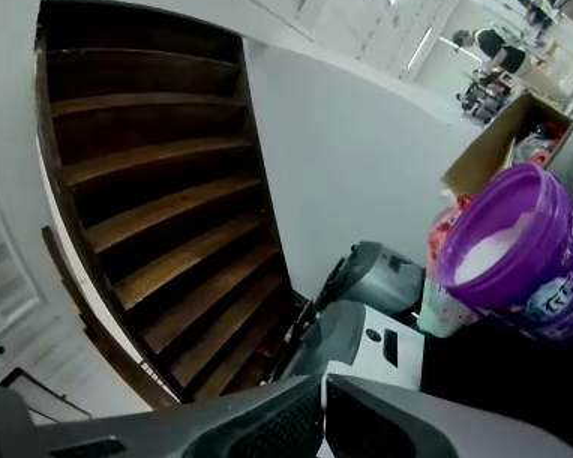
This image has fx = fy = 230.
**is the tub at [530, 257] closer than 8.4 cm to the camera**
no

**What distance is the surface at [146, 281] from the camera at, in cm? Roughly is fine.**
Roughly 102 cm.

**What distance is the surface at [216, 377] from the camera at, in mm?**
That's 1309 mm.

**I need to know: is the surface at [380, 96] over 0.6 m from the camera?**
yes

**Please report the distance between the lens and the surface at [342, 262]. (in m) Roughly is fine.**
The depth is 1.47 m.

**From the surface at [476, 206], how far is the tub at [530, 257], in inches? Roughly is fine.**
approx 6 in

